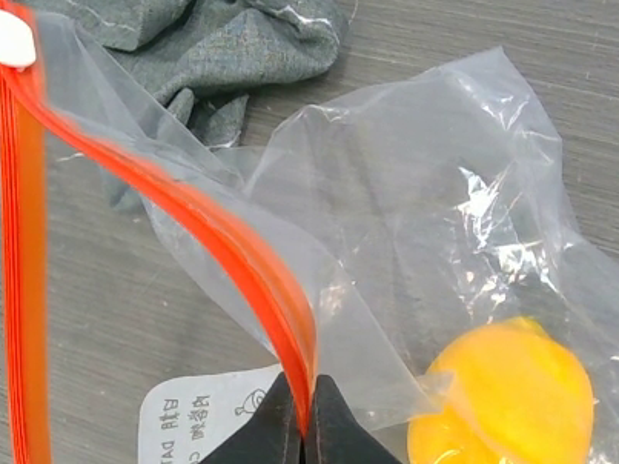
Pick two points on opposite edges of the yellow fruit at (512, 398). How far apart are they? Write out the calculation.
True size ~ 6.0 cm
Endpoints: (443, 398), (593, 398)
Size in pixels = 593 - 443 = 150 px
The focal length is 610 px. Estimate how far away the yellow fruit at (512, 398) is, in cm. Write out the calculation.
Depth = focal length * true size / size in pixels = 610 * 6.0 / 150 = 24.4 cm
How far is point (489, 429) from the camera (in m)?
0.232
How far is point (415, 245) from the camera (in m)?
0.307
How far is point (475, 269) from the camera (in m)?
0.298
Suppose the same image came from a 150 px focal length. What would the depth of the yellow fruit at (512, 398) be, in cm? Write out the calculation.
Depth = focal length * true size / size in pixels = 150 * 6.0 / 150 = 6.0 cm
